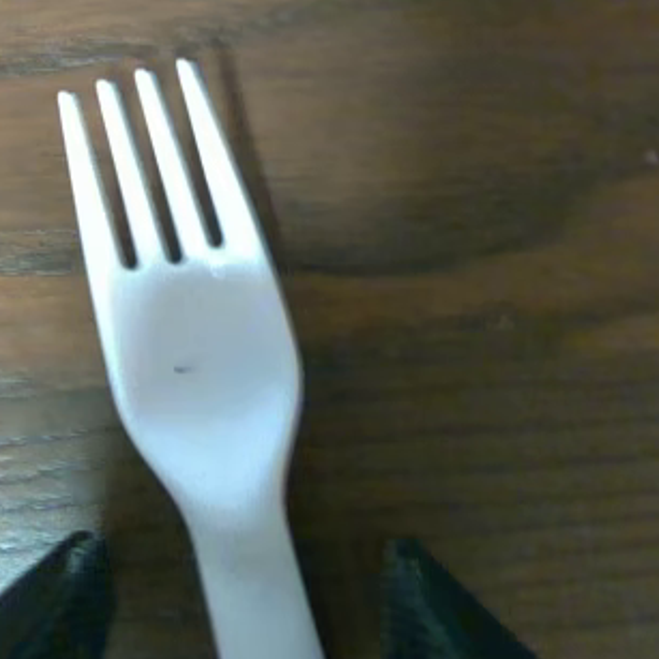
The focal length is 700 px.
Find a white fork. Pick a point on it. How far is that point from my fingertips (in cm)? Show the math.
Where the fingertips would meet: at (234, 594), depth ≈ 9.5 cm
White fork: at (196, 340), depth ≈ 9.8 cm
Forward = object depth - fingertip depth = 9.8 - 9.5 = 0.3 cm
Right of the fingertips ≈ -0.5 cm
Down from the fingertips ≈ -3.5 cm
Straight-line distance = sqrt(forward^2 + right^2 + down^2) = sqrt(0.3^2 + (-0.5)^2 + (-3.5)^2) = 3.5 cm
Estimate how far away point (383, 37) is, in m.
0.100
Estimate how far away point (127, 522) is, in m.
0.100
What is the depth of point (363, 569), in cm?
9.8
